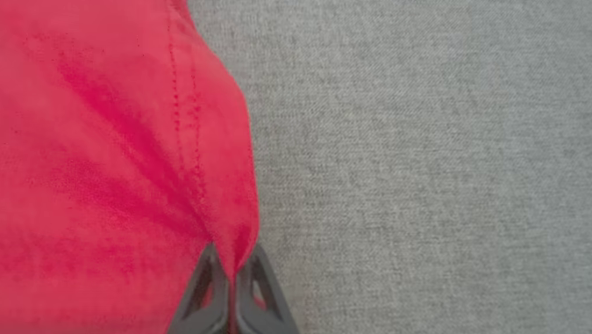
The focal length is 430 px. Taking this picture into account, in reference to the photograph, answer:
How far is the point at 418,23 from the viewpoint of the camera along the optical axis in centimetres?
16.9

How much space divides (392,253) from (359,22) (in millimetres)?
87

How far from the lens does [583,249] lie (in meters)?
0.132

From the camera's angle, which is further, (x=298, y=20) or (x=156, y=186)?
(x=298, y=20)

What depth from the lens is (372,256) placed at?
4.79 inches

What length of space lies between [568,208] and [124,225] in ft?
0.431

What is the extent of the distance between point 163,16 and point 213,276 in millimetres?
95

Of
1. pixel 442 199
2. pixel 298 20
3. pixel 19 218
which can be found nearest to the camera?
pixel 19 218

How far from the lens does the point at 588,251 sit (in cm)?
13.2

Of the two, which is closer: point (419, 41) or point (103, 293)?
point (103, 293)

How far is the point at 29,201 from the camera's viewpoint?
0.371ft

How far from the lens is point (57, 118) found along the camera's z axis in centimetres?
12.5

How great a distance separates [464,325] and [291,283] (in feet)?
0.155

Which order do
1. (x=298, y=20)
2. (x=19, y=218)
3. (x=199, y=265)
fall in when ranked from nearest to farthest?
(x=199, y=265) → (x=19, y=218) → (x=298, y=20)

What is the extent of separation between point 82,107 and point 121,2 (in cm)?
4.3

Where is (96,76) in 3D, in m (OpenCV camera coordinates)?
(-0.061, -0.028, 0.129)

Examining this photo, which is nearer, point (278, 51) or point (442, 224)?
point (442, 224)

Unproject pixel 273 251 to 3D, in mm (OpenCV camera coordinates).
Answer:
(-6, 24, 118)

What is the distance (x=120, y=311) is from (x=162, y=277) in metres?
0.014

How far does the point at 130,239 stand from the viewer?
0.370 feet

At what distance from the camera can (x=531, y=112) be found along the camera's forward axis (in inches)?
6.08

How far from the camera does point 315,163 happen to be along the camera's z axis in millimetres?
133

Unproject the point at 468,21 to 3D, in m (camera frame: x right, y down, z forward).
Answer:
(0.064, -0.054, 0.174)
